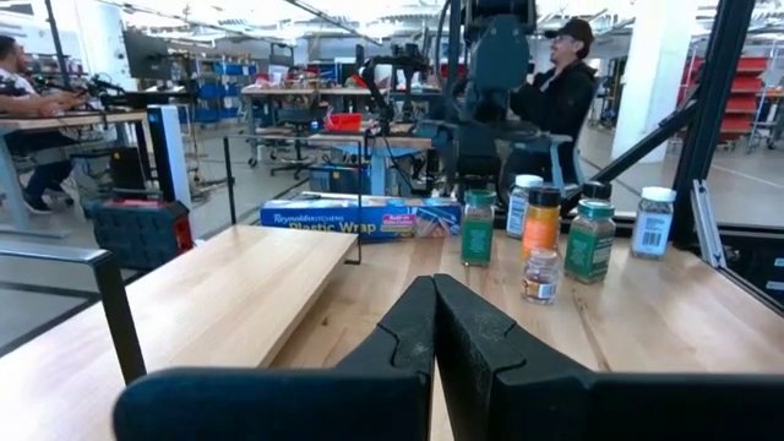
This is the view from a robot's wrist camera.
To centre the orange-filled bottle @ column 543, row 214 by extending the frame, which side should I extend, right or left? right
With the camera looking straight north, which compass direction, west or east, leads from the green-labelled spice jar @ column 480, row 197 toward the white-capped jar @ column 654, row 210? east
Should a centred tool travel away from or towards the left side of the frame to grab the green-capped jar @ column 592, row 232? away from
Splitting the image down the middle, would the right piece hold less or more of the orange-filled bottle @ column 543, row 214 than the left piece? more
